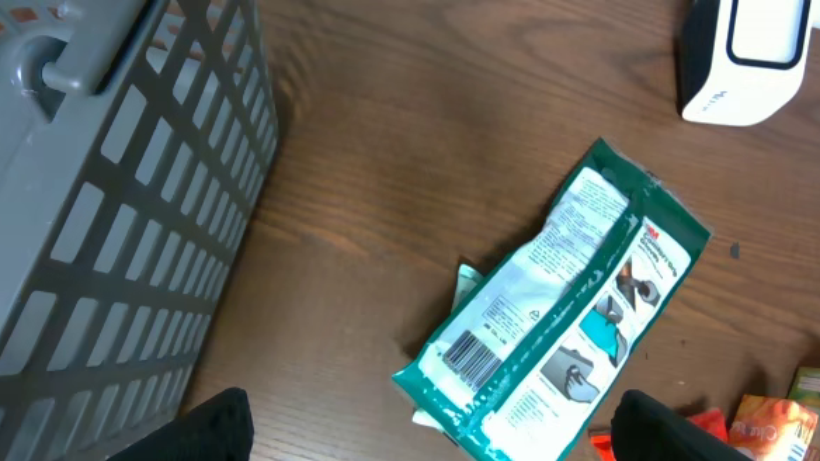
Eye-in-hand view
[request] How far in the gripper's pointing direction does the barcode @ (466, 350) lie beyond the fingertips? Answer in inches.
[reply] around 8.0 inches
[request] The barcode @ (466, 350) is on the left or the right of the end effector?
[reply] right
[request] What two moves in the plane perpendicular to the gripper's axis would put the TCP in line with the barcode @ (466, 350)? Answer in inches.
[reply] right: 1.1 inches, then down: 5.6 inches
